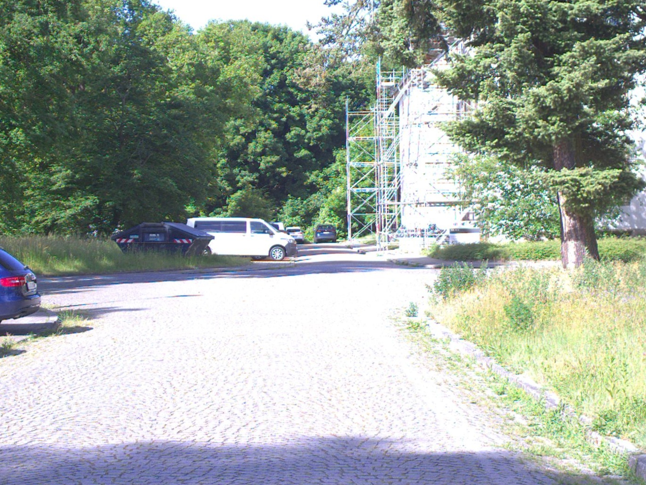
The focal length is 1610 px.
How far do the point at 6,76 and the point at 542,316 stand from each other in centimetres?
6101

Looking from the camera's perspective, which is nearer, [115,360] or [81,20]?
[115,360]

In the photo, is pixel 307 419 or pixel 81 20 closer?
pixel 307 419

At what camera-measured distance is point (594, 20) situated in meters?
31.7

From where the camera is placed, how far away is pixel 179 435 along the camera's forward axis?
11.7 meters

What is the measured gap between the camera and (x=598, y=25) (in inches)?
1252

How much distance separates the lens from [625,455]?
421 inches

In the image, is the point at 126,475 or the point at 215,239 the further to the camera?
the point at 215,239

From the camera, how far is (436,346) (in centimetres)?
2083

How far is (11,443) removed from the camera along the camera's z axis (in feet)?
36.9

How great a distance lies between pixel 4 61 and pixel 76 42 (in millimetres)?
3511

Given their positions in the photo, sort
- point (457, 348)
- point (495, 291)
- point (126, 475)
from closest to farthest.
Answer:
point (126, 475)
point (457, 348)
point (495, 291)

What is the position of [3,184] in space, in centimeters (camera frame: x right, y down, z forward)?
(-1459, -264, 7351)

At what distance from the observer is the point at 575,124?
30.7 m

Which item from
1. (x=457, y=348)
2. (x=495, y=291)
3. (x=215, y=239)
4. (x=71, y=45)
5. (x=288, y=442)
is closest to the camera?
(x=288, y=442)

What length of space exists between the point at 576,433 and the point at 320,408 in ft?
7.51

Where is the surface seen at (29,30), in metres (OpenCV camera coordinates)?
(-13.16, -9.46, 72.35)

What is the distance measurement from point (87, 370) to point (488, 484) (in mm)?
8260

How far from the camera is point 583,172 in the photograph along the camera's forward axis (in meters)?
31.1

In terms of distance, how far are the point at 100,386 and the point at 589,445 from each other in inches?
213

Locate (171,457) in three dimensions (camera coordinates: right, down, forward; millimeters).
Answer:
(-1000, 1405, 10595)

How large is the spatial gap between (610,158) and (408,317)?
10883 mm

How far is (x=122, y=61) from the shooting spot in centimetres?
7531
